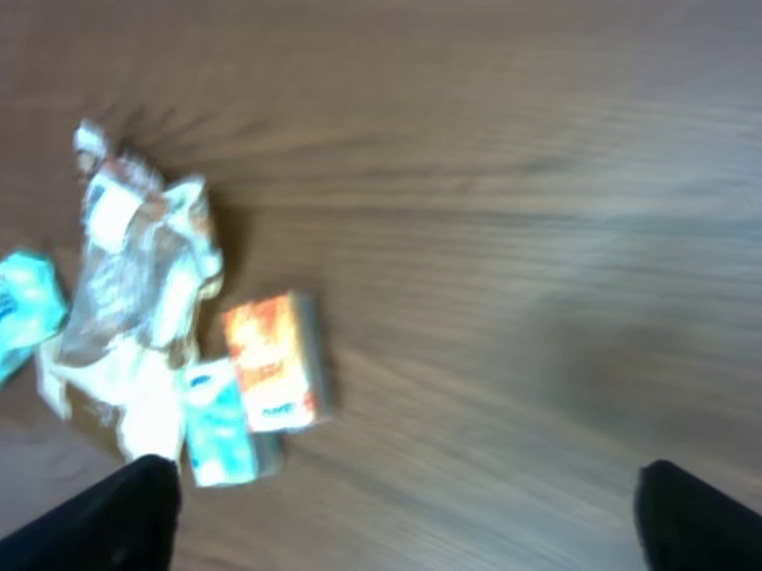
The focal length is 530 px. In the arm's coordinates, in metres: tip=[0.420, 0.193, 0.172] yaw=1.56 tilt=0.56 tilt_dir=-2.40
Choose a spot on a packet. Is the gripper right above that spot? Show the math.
Packet: pixel (8, 315)
Spot straight below the gripper: (564, 352)
Offset right in the picture ≈ -0.409 m
Offset up in the picture ≈ 0.007 m
Picture right, in the arm's axes = (cos(yaw), sin(yaw)) = (cos(1.56), sin(1.56)) = (0.011, 1.000)
Picture up, in the arm's axes = (-sin(yaw), cos(yaw)) = (-1.000, 0.011)
Move = offset right * picture right + offset up * picture up = -0.409 * (0.011, 1.000) + 0.007 * (-1.000, 0.011) = (-0.011, -0.409) m
New position = tip + move = (0.420, 0.193) + (-0.011, -0.409) = (0.409, -0.216) m
Distance to move = sqrt((-0.011)^2 + (-0.409)^2) = 0.409 m
Lined up (within 0.02 m)? 0.409 >= 0.02, so no
